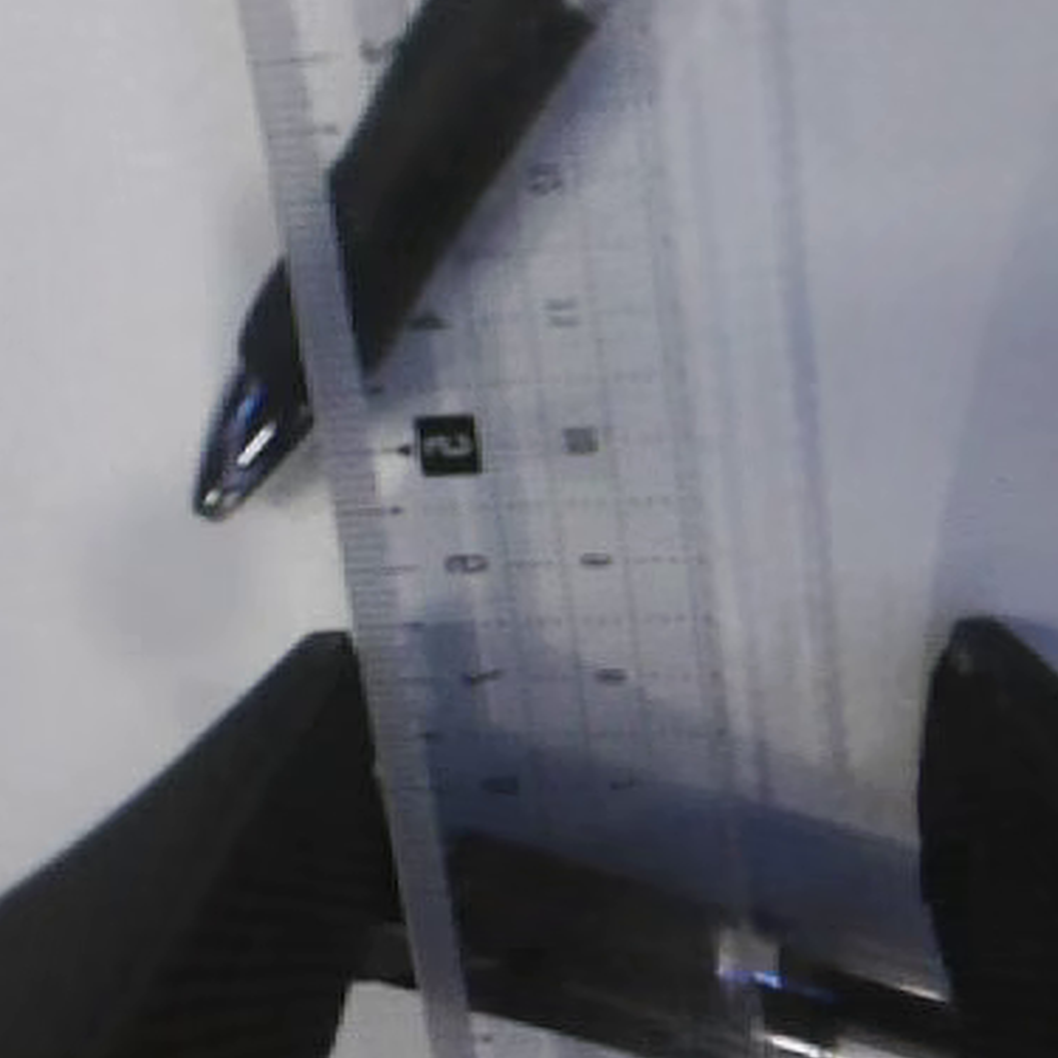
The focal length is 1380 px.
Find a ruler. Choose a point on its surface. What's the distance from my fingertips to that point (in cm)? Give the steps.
Where the fingertips would meet: pixel (644, 664), depth ~ 12.1 cm
Ruler: pixel (579, 492), depth ~ 11.1 cm
Ahead = object depth - fingertip depth = 11.1 - 12.1 = -1.0 cm
Right of the fingertips ~ -0.5 cm
Down from the fingertips ~ -1.6 cm
Total distance = sqrt(ahead**2 + right**2 + down**2) = sqrt((-1.0)**2 + (-0.5)**2 + (-1.6)**2) = 2.0 cm
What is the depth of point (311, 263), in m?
0.106
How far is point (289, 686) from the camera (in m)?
0.102
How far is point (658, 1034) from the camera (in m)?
0.123
